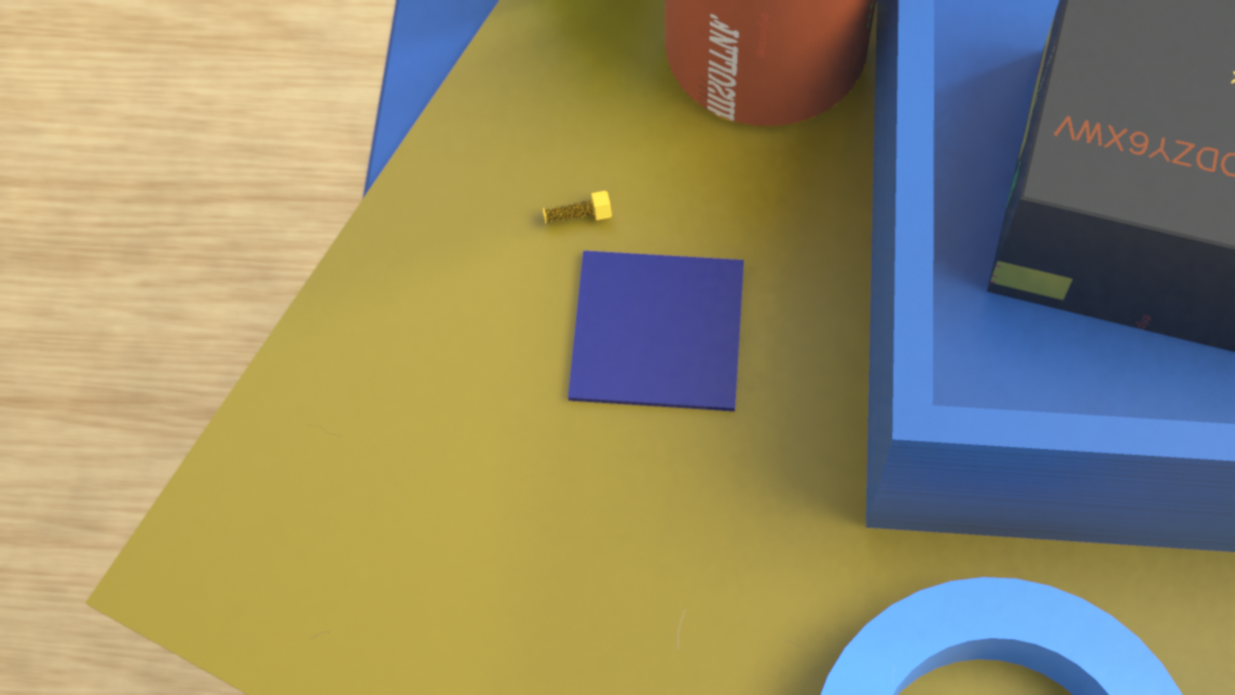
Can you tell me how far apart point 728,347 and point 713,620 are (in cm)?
9.4

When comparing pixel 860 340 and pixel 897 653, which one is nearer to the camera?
pixel 897 653

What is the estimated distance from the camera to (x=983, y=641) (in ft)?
1.68

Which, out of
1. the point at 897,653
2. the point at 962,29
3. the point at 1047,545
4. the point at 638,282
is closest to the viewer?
the point at 897,653

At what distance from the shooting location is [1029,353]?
573 mm

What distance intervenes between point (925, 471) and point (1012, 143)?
15.8 cm

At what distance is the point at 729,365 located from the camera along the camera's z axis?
1.884 feet

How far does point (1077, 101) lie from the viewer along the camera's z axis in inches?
21.23

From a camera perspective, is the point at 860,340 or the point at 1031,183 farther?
the point at 860,340

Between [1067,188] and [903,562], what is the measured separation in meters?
0.13

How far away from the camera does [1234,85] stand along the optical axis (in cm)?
54.0

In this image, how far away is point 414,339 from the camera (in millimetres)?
585

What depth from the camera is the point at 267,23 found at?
139.2 centimetres

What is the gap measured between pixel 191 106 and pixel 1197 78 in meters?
0.98

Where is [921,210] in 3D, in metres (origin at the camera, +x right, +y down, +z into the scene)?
(0.091, -0.041, 0.515)

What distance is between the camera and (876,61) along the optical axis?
0.62 m

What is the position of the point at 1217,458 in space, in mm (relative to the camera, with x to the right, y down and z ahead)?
(167, 31, 479)
